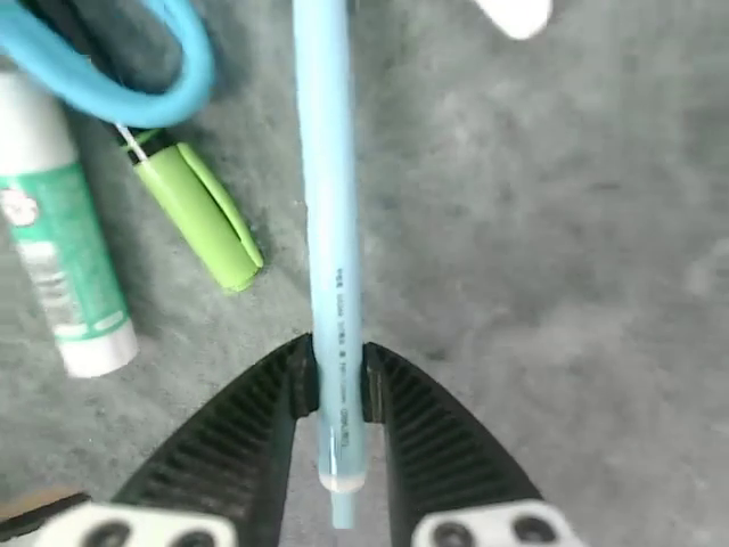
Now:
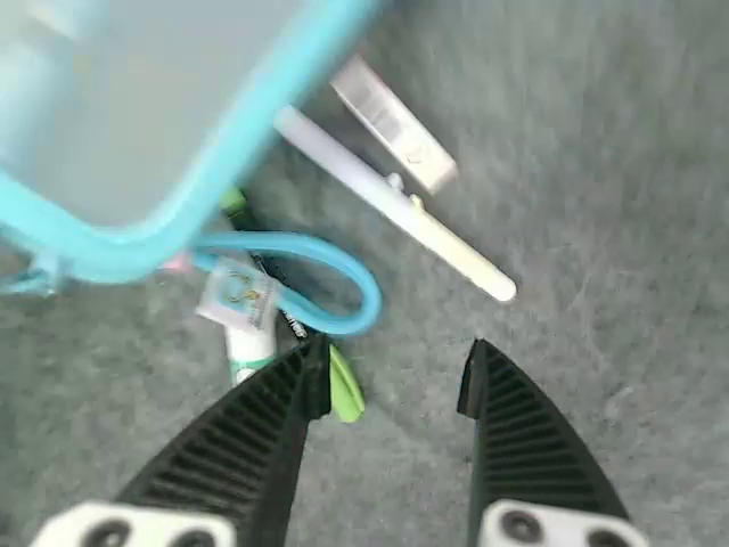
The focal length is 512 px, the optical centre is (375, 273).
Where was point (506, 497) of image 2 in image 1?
on the gripper
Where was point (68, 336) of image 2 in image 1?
out of view
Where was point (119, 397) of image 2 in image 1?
out of view
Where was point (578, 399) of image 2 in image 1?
[618, 264]
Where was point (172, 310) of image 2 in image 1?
out of view
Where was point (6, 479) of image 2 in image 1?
out of view
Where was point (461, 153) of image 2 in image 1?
out of view
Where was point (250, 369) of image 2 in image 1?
[28, 198]
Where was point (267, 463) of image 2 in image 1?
on the gripper
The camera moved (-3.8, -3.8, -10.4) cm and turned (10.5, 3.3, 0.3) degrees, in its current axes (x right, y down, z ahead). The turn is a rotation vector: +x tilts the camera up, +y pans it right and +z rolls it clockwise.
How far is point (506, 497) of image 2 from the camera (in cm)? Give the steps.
In image 1: it moves with the camera, so can't triangulate
Estimated depth ≈ 8.2 cm
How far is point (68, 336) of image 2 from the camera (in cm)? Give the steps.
In image 1: out of view, so can't triangulate
Estimated depth ≈ 24.4 cm
